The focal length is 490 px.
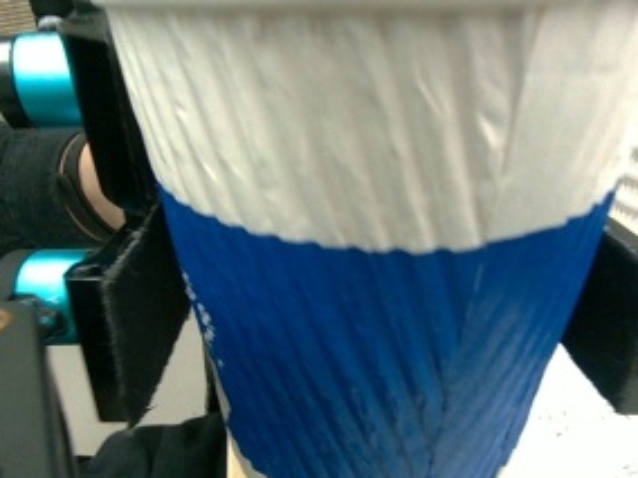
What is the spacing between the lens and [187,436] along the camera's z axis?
0.340 m

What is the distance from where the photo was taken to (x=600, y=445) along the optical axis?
8.59 inches

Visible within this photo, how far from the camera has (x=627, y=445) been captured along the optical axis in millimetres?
216

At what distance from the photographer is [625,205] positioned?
0.759 feet

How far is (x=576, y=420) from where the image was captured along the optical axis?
0.231 meters

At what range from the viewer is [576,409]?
0.236 m

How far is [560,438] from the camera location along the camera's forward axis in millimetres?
224

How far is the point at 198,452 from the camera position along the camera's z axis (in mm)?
327

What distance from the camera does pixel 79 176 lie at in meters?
0.255
